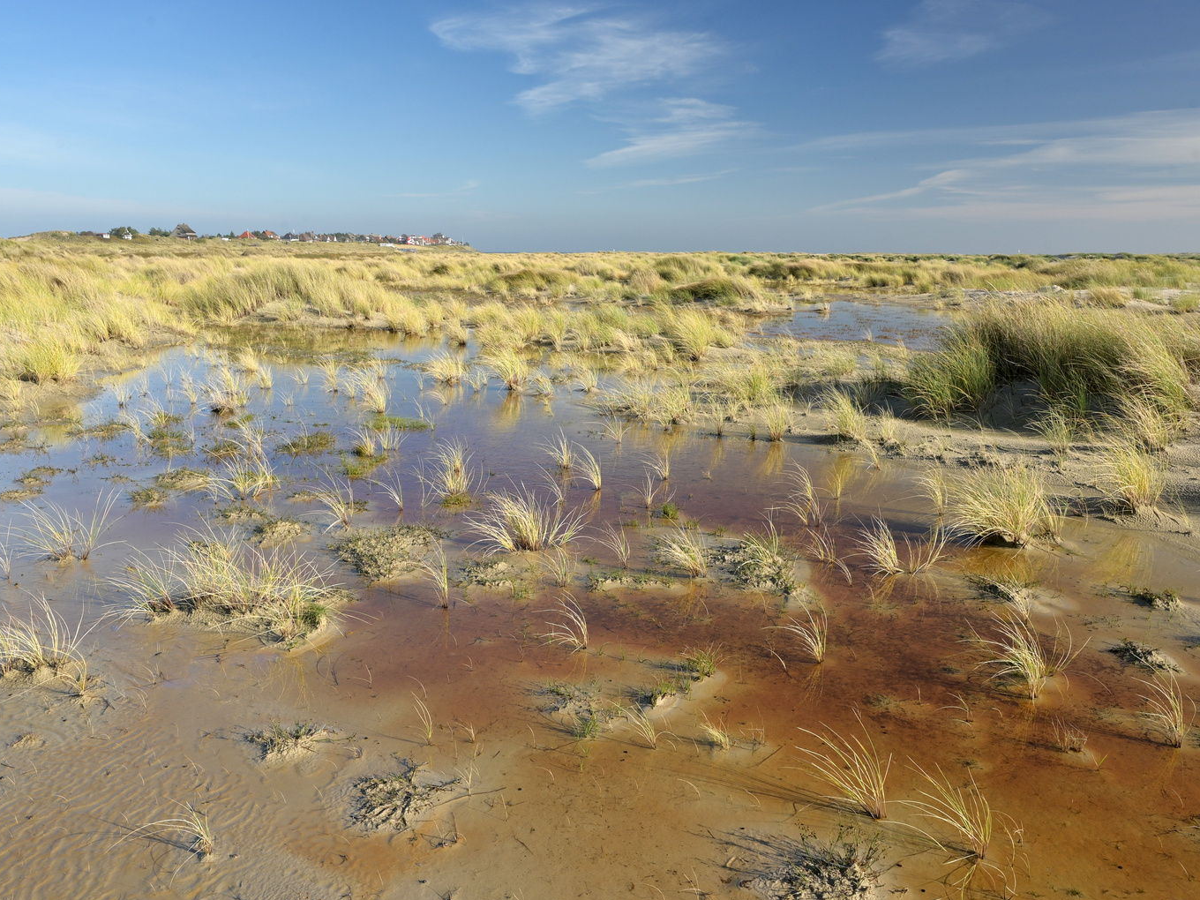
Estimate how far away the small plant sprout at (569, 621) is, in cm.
436.3
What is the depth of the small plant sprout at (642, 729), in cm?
346.9
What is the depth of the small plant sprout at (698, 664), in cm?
401.2
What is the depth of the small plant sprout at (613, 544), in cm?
566.4
